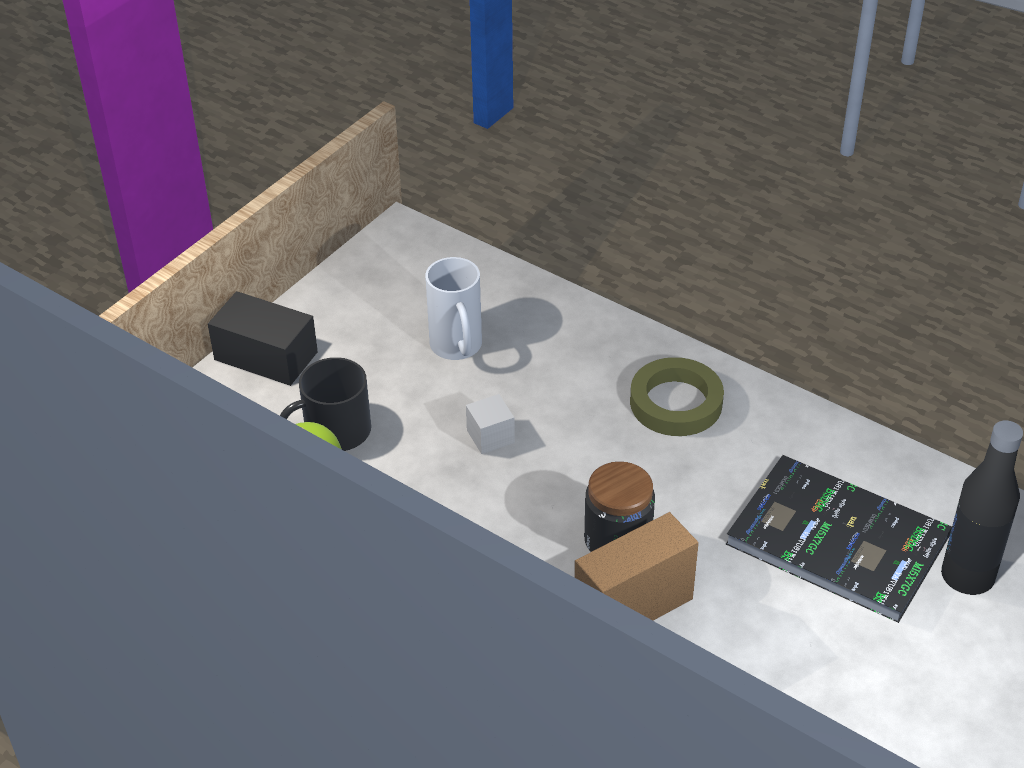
the mug at <331, 389> distance to camera - 2.08m
depth of the bottle at <984, 515> - 1.79m
dist the mug at <331, 389> to the bottle at <984, 515> - 0.79m
depth order the box at <645, 567> vs the surface at <372, 53> - farther - the surface at <372, 53>
range to the jar at <617, 502> - 1.85m
